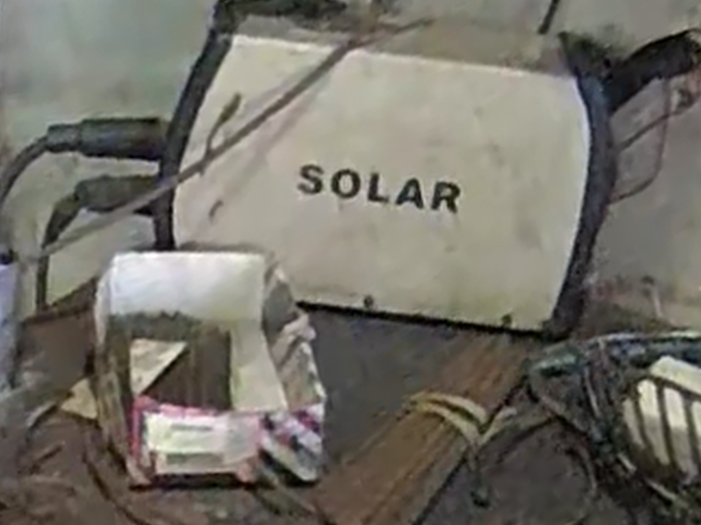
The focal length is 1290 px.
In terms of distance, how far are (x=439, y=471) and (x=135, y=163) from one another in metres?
0.424

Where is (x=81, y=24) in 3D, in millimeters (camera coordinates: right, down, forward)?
(-289, -256, 1389)

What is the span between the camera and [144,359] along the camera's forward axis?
36.31 inches

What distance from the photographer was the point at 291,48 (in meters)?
0.984

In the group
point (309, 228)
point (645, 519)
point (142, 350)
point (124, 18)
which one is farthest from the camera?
point (124, 18)

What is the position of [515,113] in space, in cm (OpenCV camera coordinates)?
(12.3, -11.1, 97.6)

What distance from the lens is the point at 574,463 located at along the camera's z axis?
898mm

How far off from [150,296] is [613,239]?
0.443 metres

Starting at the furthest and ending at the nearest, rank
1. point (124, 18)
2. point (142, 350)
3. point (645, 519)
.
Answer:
point (124, 18), point (142, 350), point (645, 519)

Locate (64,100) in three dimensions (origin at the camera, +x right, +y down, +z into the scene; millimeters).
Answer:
(-322, -182, 1449)

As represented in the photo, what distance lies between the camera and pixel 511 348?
3.331 ft

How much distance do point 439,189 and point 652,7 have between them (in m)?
0.251

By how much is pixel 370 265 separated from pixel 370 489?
0.830 ft

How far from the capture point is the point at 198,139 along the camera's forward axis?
0.987m

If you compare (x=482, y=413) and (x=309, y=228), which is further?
(x=309, y=228)

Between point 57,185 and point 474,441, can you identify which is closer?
point 474,441

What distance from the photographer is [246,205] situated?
1.015 meters

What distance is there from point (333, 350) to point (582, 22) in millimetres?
355

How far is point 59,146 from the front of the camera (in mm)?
1111

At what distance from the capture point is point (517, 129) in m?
0.981

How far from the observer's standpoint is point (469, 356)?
0.993 m

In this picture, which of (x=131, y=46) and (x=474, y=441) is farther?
(x=131, y=46)

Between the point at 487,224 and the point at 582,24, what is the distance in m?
0.216
